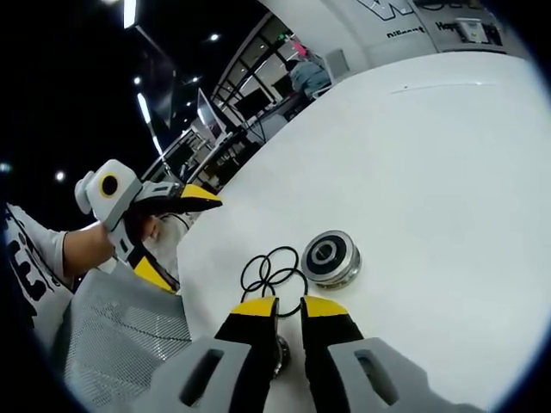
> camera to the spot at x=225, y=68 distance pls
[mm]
3085 millimetres.
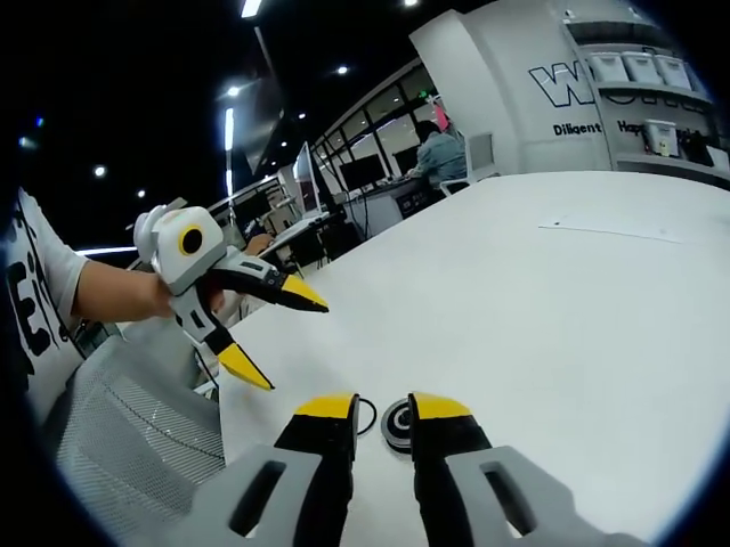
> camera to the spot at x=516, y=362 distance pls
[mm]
166 millimetres.
